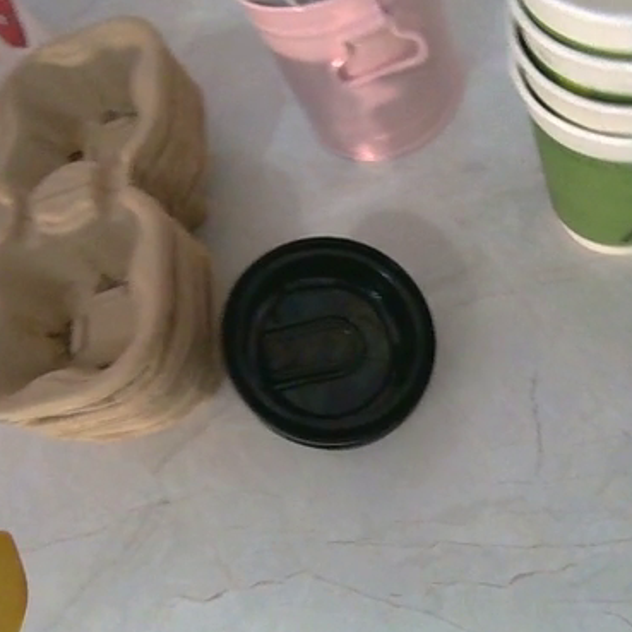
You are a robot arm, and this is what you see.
Query: To widen the gripper's gap from the black lid, is a move to the left or to the right needed?
Result: right
Query: What's the vertical direction in the image for the gripper to approach the pink cup?
Result: up
Query: If the gripper moves 50 centimetres straight forward, do its fingertips undershoot the position level with the black lid? Return a boolean.
Result: false
Query: The black lid is the goal: which vertical direction on screen gets the pink cup there?
Result: down
Query: Would a 14 centimetres advance of the gripper leave its fingertips short of the spot where they're even with the pink cup? Return a boolean.
Result: true
